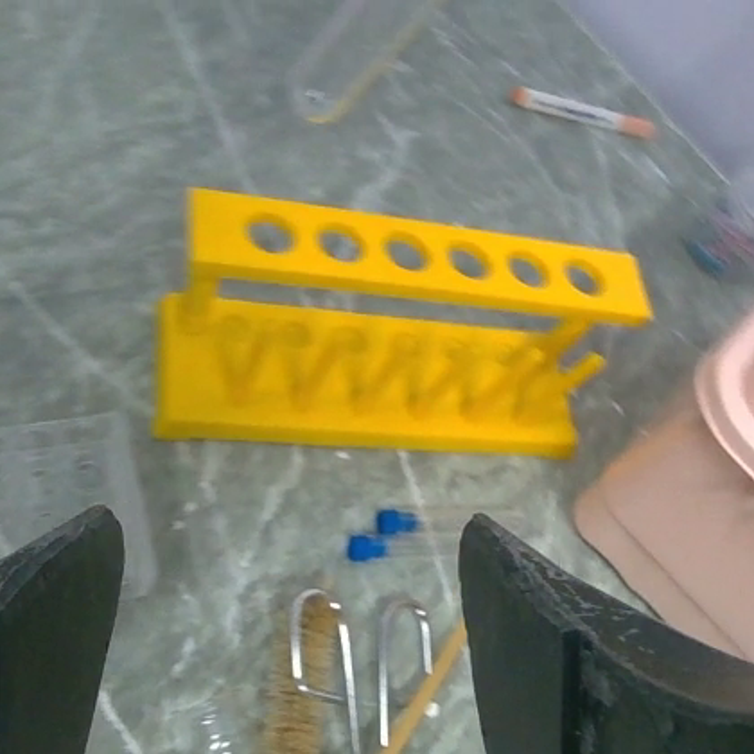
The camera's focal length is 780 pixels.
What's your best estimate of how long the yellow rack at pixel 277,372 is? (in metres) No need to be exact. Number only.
0.22
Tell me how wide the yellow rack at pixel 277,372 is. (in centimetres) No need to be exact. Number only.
11
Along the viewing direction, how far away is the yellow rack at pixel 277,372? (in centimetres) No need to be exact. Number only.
40
